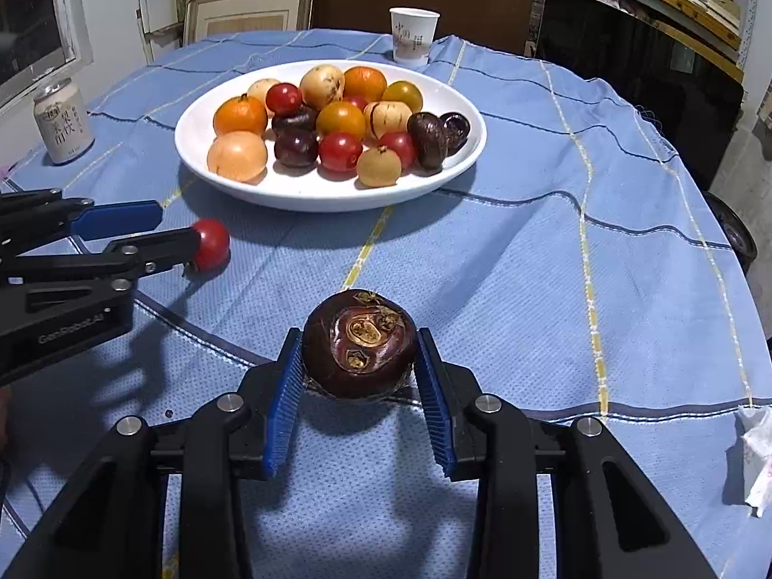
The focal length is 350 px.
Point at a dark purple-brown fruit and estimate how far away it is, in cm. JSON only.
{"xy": [360, 340], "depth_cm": 10.8}
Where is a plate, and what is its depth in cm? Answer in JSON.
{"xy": [347, 195], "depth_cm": 18.3}
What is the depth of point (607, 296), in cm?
18.4
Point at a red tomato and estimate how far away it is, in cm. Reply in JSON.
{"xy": [212, 251], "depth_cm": 17.7}
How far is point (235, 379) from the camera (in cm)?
15.0
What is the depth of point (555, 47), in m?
0.93
